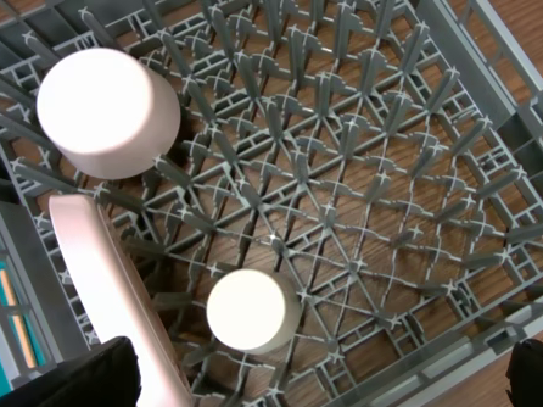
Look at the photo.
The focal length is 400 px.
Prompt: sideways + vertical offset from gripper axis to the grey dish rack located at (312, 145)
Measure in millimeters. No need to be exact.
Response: 15 millimetres left and 31 millimetres down

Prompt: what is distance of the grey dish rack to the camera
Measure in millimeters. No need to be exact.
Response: about 407 millimetres

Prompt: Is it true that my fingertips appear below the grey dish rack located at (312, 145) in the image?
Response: yes

